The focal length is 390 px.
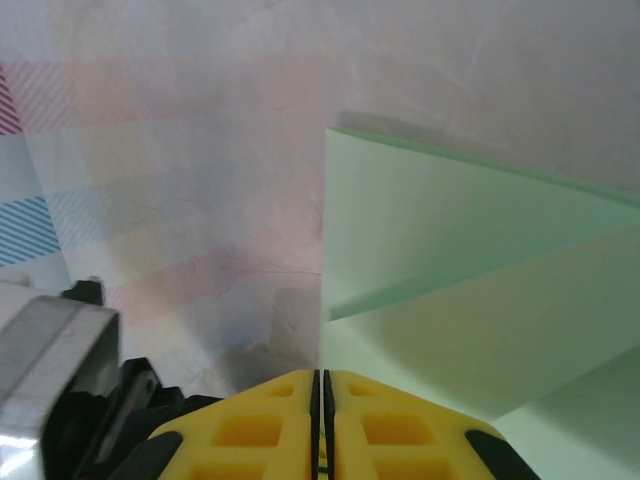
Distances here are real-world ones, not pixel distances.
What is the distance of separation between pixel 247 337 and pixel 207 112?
101mm

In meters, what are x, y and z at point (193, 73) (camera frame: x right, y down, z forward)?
(-0.046, -0.064, 0.148)

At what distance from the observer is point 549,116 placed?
67 mm

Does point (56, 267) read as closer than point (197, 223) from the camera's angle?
No

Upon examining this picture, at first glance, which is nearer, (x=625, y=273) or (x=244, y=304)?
(x=625, y=273)

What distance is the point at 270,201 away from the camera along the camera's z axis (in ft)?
0.45

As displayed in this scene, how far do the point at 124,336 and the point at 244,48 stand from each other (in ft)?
1.18

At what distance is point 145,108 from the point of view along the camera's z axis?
0.628ft

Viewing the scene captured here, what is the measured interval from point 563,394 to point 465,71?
72 millimetres

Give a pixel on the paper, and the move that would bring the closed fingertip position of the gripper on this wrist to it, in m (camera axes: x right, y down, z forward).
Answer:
(470, 260), offset (0.035, -0.031, -0.001)

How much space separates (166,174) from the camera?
0.20 metres

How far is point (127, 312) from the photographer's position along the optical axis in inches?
13.95

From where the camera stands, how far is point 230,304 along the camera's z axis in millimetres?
186

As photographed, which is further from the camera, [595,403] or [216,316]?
[216,316]

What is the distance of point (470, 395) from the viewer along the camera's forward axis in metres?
0.10

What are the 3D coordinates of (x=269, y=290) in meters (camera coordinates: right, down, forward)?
(-0.018, 0.019, 0.155)

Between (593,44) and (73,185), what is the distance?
1.328 ft

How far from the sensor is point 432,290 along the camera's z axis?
0.10 meters
